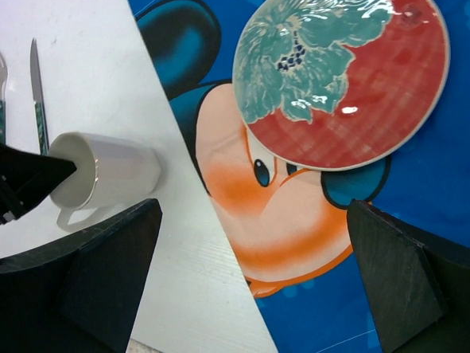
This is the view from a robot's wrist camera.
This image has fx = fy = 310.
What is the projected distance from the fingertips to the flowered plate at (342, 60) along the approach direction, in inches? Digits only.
8.5
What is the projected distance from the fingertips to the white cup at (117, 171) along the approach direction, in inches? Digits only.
5.1
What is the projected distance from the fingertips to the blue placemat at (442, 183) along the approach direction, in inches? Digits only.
3.8
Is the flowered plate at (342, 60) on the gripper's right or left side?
right
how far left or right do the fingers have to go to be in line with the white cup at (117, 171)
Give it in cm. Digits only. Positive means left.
14.6
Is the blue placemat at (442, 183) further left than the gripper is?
No.
